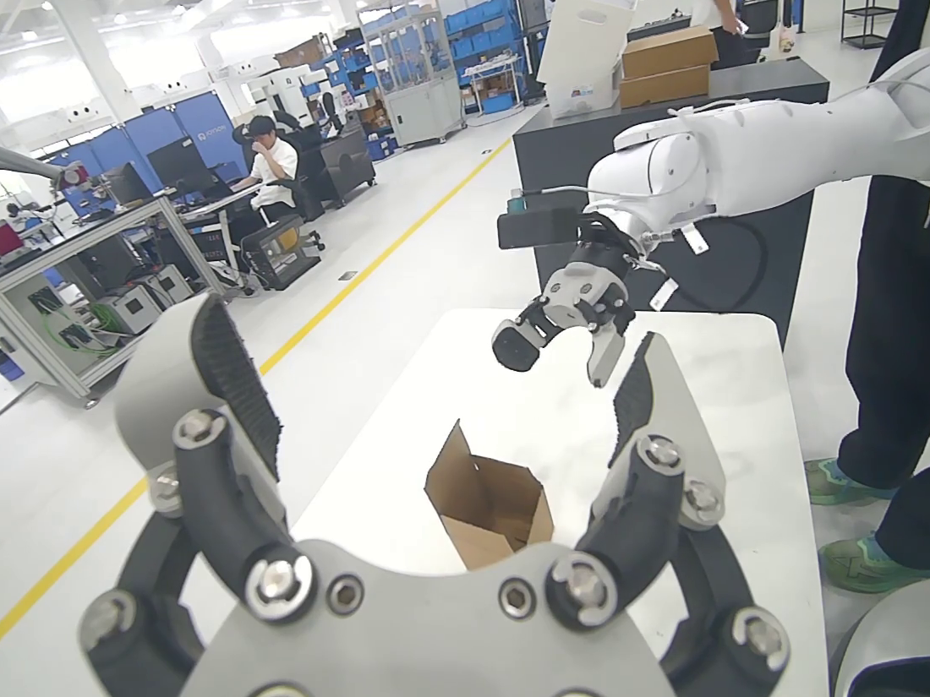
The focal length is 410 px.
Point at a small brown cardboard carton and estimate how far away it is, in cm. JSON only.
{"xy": [490, 505], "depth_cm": 48.8}
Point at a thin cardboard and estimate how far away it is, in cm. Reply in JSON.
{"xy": [690, 47], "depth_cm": 93.0}
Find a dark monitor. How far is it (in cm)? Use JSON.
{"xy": [126, 187], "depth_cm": 295.5}
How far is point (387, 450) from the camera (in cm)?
63.9
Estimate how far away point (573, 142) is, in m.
1.125
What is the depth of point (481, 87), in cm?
643.6
